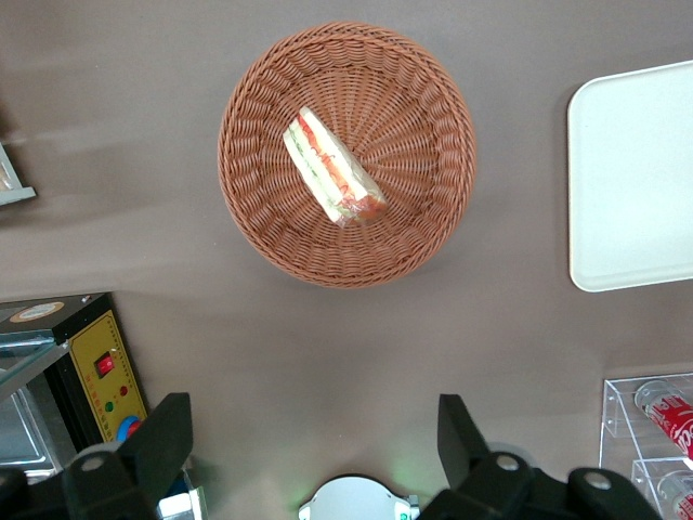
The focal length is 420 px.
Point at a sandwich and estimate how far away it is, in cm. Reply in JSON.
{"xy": [331, 167], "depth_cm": 43.3}
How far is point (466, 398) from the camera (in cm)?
63.1
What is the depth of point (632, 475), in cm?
65.7
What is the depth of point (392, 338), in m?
0.605
